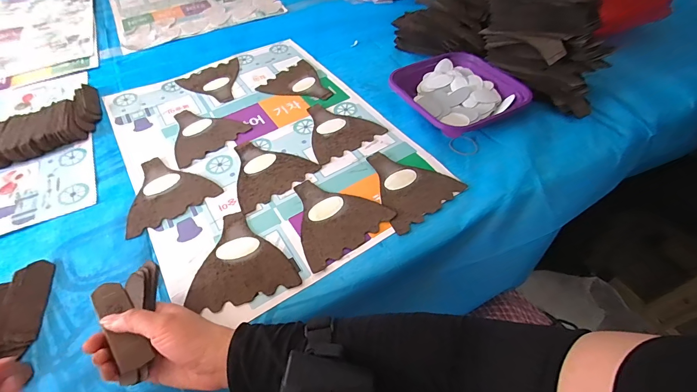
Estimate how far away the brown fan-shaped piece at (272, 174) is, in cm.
49.8
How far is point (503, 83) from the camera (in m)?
0.54
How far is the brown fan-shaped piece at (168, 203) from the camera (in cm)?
47.8
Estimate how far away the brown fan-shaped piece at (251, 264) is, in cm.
40.4
